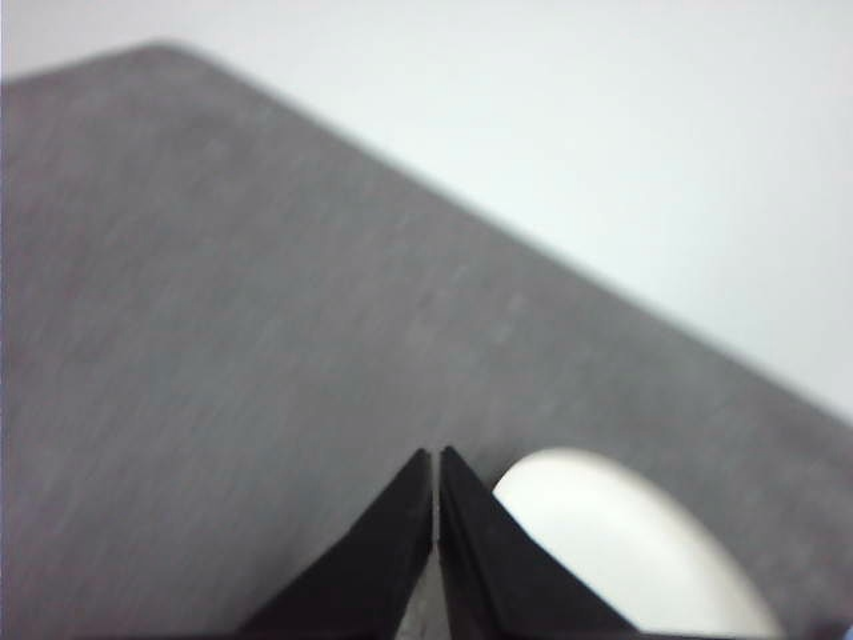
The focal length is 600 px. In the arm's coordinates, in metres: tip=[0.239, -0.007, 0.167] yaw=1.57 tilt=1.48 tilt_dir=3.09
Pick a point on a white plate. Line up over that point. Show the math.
White plate: at (627, 547)
Spot straight below the gripper: below the image
Gap right in the image ≈ 0.194 m
Gap up in the image ≈ 0.165 m
Image right, in the arm's axes = (cos(yaw), sin(yaw)) = (cos(1.57), sin(1.57)) = (0.001, 1.000)
Image up, in the arm's axes = (-sin(yaw), cos(yaw)) = (-1.000, 0.001)
Move = gap right × image right + gap up × image up = 0.194 × (0.001, 1.000) + 0.165 × (-1.000, 0.001) = (-0.165, 0.194) m
Goal = tip + move = (0.239, -0.007) + (-0.165, 0.194) = (0.074, 0.187) m
Length of the move = √((-0.165)² + 0.194²) = 0.255 m
Lined up to begin with (within 0.02 m)? 0.255 ≥ 0.02, so no
